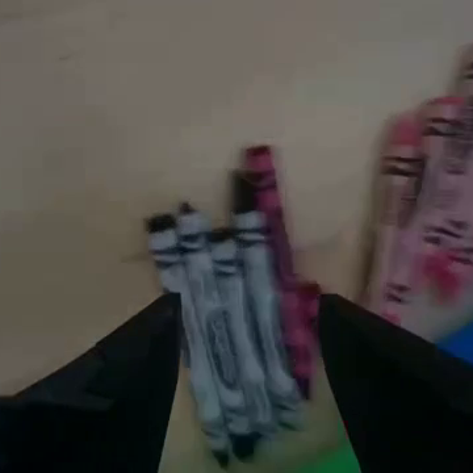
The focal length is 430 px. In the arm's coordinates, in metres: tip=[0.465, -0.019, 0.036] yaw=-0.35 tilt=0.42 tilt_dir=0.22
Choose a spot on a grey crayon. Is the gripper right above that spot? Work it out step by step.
Grey crayon: pixel (221, 237)
Spot straight below the gripper: (214, 289)
Offset right in the picture ≈ 0.003 m
Offset up in the picture ≈ 0.016 m
Picture right, in the arm's axes = (cos(yaw), sin(yaw)) = (cos(-0.35), sin(-0.35)) = (0.939, -0.343)
Picture up, in the arm's axes = (-sin(yaw), cos(yaw)) = (0.343, 0.939)
Move = offset right × picture right + offset up × picture up = 0.003 × (0.939, -0.343) + 0.016 × (0.343, 0.939) = (0.008, 0.014) m
New position = tip + move = (0.465, -0.019) + (0.008, 0.014) = (0.473, -0.005) m
Distance to move = √(0.008² + 0.014²) = 0.016 m
Lined up (within 0.02 m)? 0.016 < 0.02, so yes
